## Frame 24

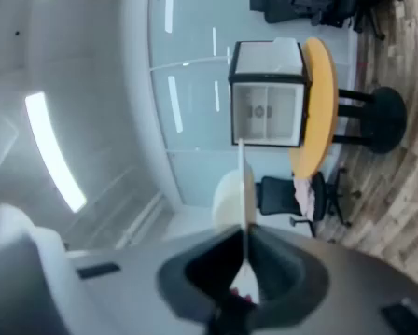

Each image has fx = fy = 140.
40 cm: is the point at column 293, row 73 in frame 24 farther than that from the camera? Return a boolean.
true
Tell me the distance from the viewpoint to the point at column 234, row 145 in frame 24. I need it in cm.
The distance between the camera and the point at column 234, row 145 in frame 24 comes out to 89.4 cm.
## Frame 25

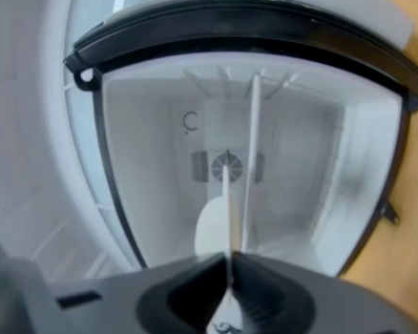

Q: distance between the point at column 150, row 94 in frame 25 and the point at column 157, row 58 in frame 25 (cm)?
Measured point to point, the point at column 150, row 94 in frame 25 and the point at column 157, row 58 in frame 25 are 10.8 cm apart.
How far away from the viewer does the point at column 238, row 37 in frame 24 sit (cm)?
Relative to the camera, the point at column 238, row 37 in frame 24 sits at a depth of 100.8 cm.
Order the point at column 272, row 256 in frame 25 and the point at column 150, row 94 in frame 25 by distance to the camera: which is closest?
Between the point at column 272, row 256 in frame 25 and the point at column 150, row 94 in frame 25, the one that comes first in depth is the point at column 150, row 94 in frame 25.
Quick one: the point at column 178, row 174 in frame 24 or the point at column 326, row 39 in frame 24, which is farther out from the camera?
Of the point at column 326, row 39 in frame 24 and the point at column 178, row 174 in frame 24, the one farther from the camera is the point at column 178, row 174 in frame 24.
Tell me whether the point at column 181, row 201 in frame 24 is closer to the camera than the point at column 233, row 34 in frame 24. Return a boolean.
false
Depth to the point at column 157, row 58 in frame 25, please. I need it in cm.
The point at column 157, row 58 in frame 25 sits 13.9 cm from the camera.
